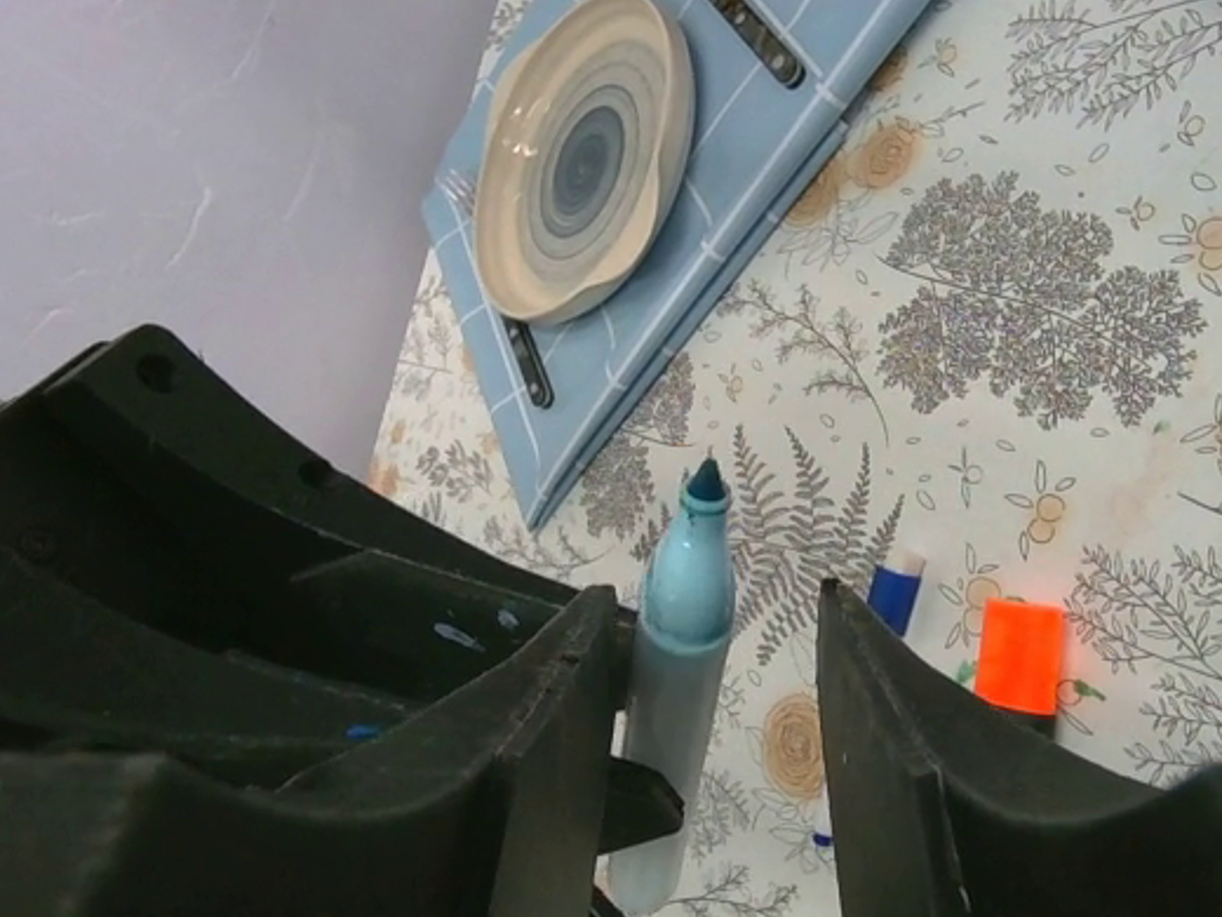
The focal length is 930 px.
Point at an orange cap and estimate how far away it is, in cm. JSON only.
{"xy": [1021, 654], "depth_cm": 28.2}
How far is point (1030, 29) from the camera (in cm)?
33.3
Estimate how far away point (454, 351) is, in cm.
62.2
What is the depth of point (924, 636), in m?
0.325
